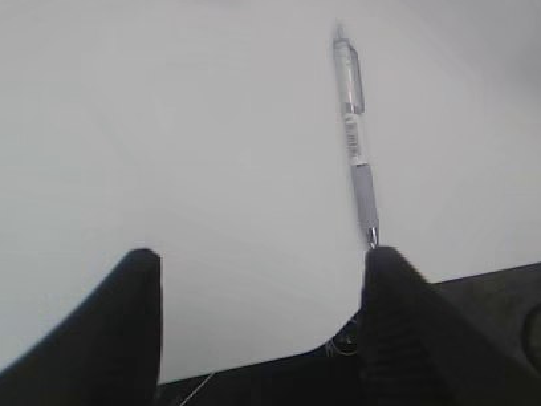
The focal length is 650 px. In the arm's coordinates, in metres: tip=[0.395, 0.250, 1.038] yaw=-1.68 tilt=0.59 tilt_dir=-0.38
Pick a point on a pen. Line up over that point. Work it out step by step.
Pen: at (352, 101)
Spot straight below the gripper: (173, 267)
Offset right in the image ≈ 0.110 m
Offset up in the image ≈ 0.106 m
Image right, in the arm's axes = (cos(yaw), sin(yaw)) = (cos(-1.68), sin(-1.68)) = (-0.109, -0.994)
Image up, in the arm's axes = (-sin(yaw), cos(yaw)) = (0.994, -0.109)
Move = offset right × image right + offset up × image up = 0.110 × (-0.109, -0.994) + 0.106 × (0.994, -0.109) = (0.093, -0.121) m
Target = tip + move = (0.395, 0.250) + (0.093, -0.121) = (0.488, 0.129) m
Length of the move = √(0.093² + (-0.121)²) = 0.153 m
Lined up already (within 0.02 m)? 0.153 ≥ 0.02, so no
